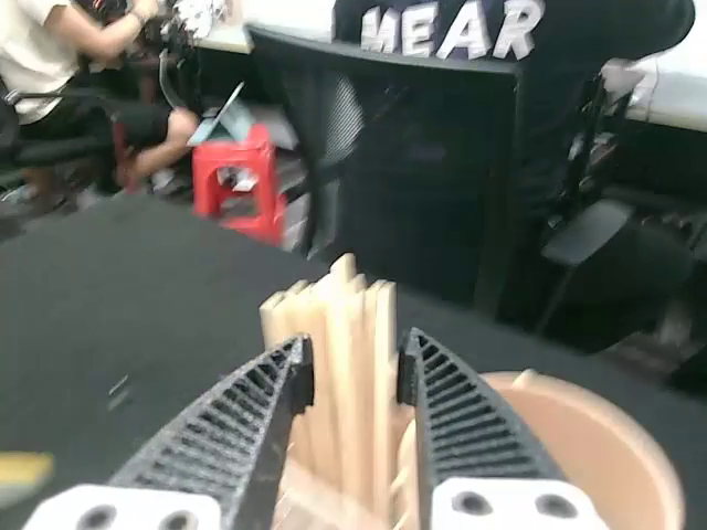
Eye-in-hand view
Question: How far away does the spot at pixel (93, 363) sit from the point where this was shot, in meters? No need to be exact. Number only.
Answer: 0.41

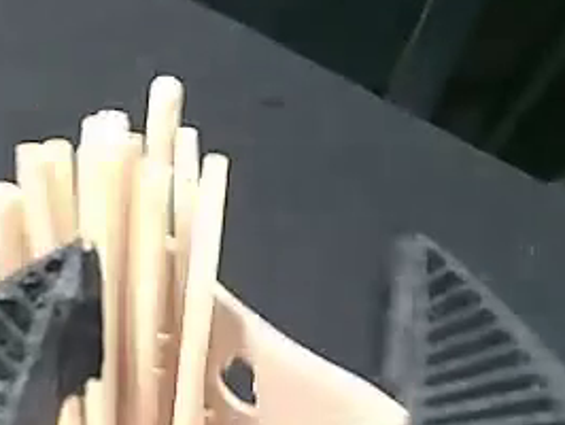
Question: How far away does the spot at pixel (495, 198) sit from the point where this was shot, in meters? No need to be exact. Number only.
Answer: 0.43

